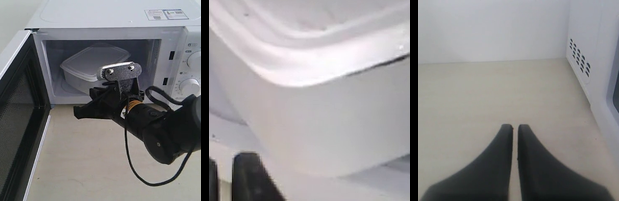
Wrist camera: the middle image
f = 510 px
(1) Compute the depth of the surface at (290,64) in camera coordinates.
Solution: 6.5 inches.
(2) Of the surface at (290,61) and the surface at (242,195), which has the smaller depth?
Solution: The surface at (242,195).
(3) If you measured from the camera, would the surface at (311,179) or the surface at (307,80) be closer?
Solution: The surface at (307,80).
